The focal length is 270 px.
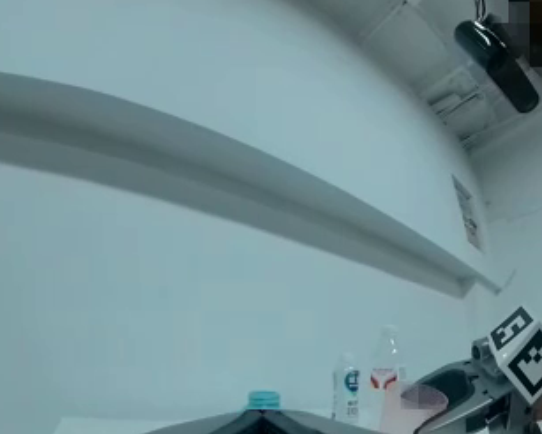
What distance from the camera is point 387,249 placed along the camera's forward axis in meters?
1.25

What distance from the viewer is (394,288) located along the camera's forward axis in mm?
1170

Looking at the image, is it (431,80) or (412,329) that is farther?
(431,80)

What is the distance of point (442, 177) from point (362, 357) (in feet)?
4.82

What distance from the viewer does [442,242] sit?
1.34m

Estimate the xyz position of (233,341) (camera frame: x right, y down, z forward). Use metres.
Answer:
(-0.103, 0.340, 0.673)

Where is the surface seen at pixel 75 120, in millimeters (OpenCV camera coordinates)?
(-545, -301, 668)

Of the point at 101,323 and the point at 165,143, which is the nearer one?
the point at 101,323

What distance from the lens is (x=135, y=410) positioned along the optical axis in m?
0.47

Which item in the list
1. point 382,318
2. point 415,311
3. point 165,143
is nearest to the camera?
point 165,143

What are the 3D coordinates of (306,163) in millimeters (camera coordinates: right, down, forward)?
(117, -182, 909)

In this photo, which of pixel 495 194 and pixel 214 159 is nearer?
pixel 214 159

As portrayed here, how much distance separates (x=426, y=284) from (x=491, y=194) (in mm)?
1804

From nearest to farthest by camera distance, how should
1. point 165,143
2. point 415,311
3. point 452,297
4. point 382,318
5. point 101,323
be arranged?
1. point 101,323
2. point 165,143
3. point 382,318
4. point 415,311
5. point 452,297

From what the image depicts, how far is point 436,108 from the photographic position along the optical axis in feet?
7.93

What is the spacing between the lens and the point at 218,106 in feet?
2.63

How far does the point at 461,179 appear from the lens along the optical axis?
2105mm

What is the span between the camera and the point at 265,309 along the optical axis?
2.519 ft

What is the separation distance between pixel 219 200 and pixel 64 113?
52.3 cm

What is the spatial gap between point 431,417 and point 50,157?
961 millimetres

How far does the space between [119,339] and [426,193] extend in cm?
161.6

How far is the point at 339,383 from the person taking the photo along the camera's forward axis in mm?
530

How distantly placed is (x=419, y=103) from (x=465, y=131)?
89.8cm
